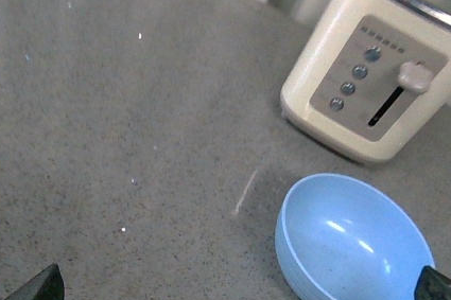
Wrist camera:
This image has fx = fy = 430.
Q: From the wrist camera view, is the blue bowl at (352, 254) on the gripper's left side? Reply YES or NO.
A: NO.
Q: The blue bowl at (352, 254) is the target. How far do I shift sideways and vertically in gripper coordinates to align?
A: Right: 13.5cm and down: 17.4cm.
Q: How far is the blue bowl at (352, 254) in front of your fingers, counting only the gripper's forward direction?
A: 22.8cm.
